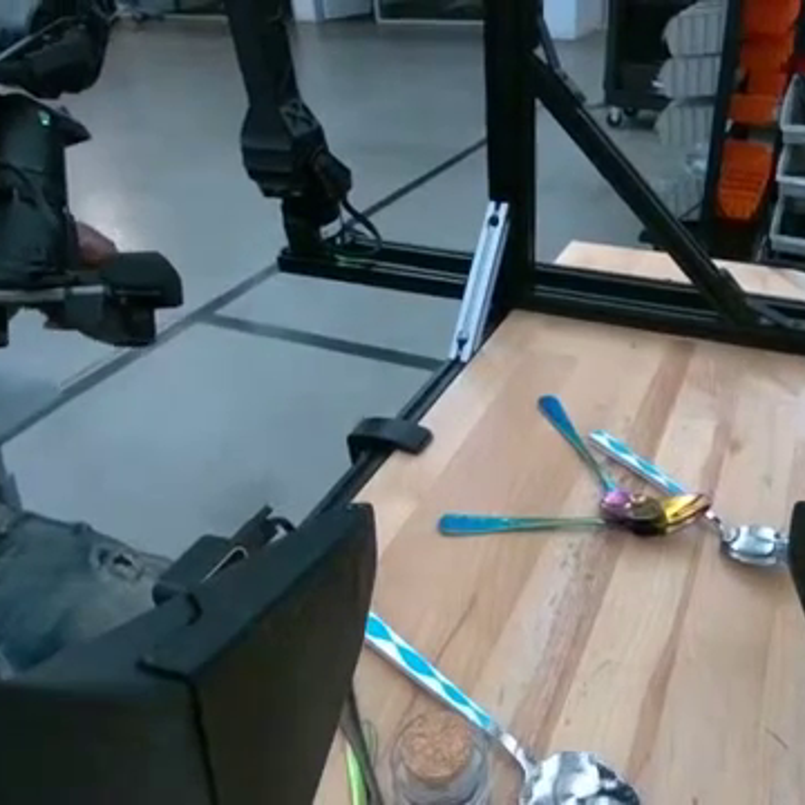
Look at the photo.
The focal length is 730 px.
* **sideways offset of the jar near 441,747 from fingertips (centimeters; count right as positive):** -4.5
